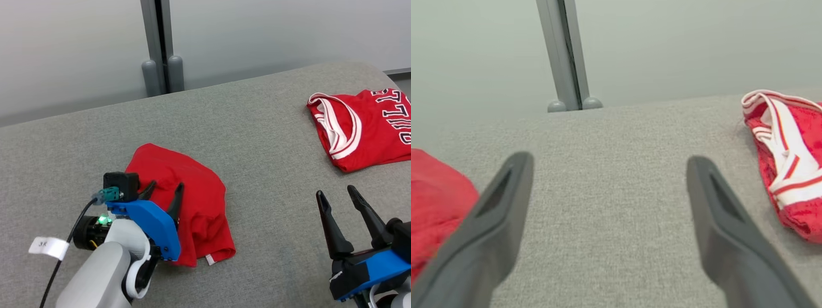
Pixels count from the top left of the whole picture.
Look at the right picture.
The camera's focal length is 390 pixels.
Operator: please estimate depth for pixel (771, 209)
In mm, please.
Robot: 283 millimetres
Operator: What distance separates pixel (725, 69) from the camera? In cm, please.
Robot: 71.8 centimetres
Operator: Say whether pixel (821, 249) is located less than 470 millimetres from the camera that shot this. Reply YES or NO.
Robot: YES
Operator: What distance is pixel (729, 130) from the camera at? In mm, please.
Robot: 382 millimetres
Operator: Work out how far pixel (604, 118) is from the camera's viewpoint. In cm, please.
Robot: 44.2 centimetres
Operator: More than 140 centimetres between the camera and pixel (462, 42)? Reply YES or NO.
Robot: NO
